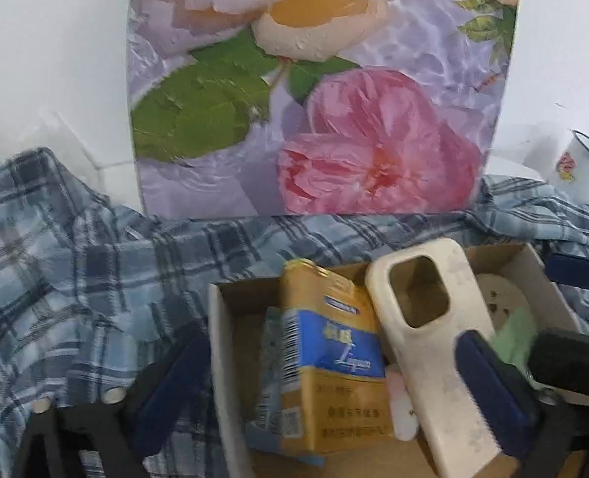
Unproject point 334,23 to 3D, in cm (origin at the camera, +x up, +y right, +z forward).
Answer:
(14.2, 2.2, 16.2)

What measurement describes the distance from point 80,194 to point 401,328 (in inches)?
9.92

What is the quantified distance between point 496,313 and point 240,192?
0.21m

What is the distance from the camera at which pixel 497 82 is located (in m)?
0.19

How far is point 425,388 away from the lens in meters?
0.13

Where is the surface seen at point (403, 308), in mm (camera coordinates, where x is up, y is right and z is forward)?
(-39, 60, 159)

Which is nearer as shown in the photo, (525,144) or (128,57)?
(128,57)

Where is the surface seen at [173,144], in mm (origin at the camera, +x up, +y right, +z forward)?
(66, -87, 197)

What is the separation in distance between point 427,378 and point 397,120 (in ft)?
0.58

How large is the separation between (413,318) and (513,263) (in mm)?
130

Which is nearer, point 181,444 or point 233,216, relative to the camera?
point 181,444

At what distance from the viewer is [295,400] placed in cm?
10.1

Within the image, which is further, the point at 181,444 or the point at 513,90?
the point at 513,90

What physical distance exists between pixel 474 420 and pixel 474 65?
252 millimetres

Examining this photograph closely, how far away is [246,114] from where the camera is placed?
0.19 metres

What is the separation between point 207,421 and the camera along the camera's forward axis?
142mm

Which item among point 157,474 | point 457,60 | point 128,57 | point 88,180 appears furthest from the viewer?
point 88,180

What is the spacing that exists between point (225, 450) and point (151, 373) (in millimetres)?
51

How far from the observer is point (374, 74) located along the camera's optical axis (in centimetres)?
18.4

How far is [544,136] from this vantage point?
34.9 cm

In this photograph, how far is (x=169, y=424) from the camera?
0.254ft

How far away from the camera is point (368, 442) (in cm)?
10.4

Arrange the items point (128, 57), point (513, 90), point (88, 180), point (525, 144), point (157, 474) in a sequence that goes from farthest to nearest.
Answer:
point (525, 144)
point (513, 90)
point (88, 180)
point (128, 57)
point (157, 474)
